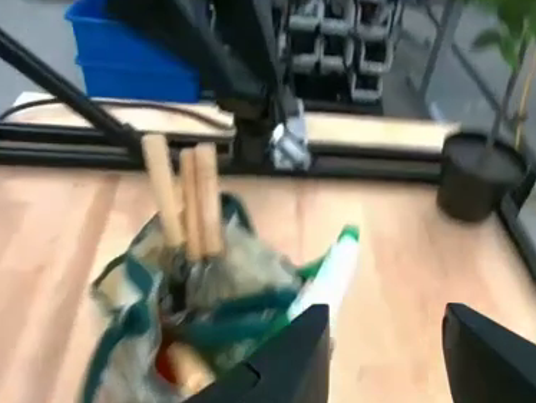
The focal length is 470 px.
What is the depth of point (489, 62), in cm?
340.8
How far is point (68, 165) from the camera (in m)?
0.62
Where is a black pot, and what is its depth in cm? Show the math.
Location: (487, 174)
Endpoints: (482, 220), (490, 146)
Size in pixels = √((490 - 482)² + (220 - 146)²) = 74 px
Real size ≈ 10.3 cm
Distance = focal length × real size / size in pixels = 470 × 10.3 / 74 = 65.4 cm
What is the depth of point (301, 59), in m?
2.17
